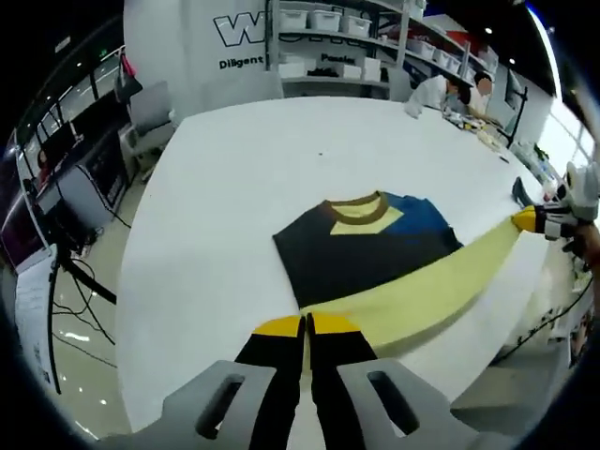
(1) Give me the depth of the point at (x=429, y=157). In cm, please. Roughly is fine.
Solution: 53 cm.
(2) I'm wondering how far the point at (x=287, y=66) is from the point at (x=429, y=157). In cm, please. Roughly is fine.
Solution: 171 cm.
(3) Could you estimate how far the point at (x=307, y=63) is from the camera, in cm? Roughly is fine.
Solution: 166 cm.
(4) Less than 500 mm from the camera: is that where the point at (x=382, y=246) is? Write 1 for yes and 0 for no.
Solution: 1
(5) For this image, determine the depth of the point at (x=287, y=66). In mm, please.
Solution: 1455 mm.
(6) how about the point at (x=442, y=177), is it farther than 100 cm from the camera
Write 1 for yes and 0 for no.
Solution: 0
